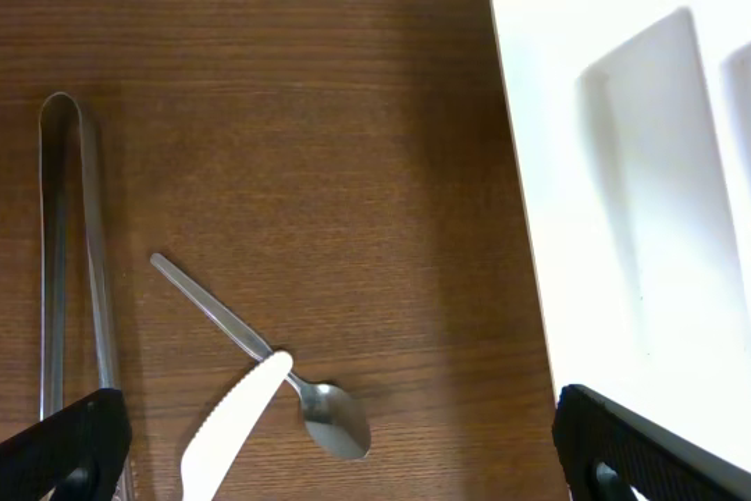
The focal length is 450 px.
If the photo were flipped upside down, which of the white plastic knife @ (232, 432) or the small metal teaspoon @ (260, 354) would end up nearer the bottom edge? the small metal teaspoon
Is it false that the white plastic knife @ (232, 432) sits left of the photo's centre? no
